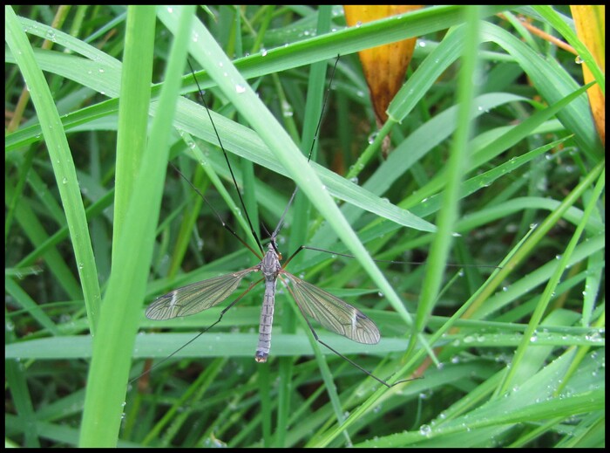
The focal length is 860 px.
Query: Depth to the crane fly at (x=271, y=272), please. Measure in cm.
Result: 13.3 cm, roughly.
